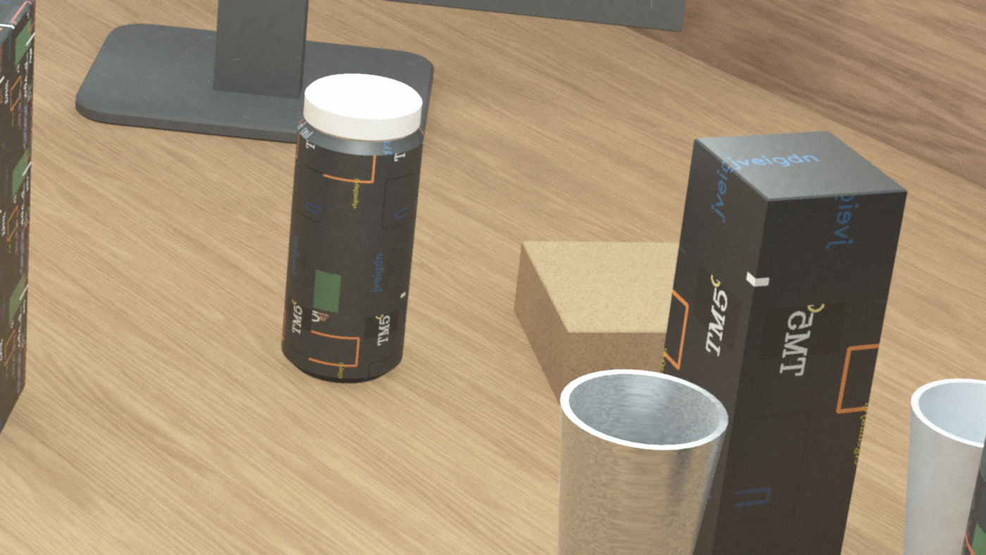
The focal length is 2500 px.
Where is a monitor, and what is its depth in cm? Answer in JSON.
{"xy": [278, 66], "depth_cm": 158.7}
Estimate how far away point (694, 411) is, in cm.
104.9
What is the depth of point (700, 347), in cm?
109.7
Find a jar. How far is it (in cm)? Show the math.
Position in the image: (352, 227)
Edge pixels: (341, 382), (365, 74)
Size in the image = sqrt((365 - 341)**2 + (382 - 74)**2) = 309 px
Physical size ~ 15.5 cm
Depth = focal length * physical size / size in the image = 2500 * 15.5 / 309 = 125.4 cm
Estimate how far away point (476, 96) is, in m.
1.66
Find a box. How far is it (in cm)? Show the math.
Position in the image: (782, 329)
Edge pixels: (667, 329), (876, 359)
Size in the image = sqrt((876 - 667)**2 + (359 - 329)**2) = 211 px
Physical size ~ 9.5 cm
Depth = focal length * physical size / size in the image = 2500 * 9.5 / 211 = 112.6 cm
